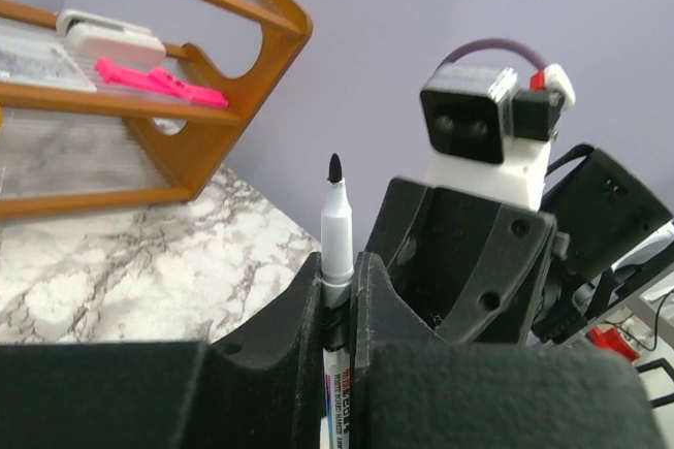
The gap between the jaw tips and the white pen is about 3.3 cm.
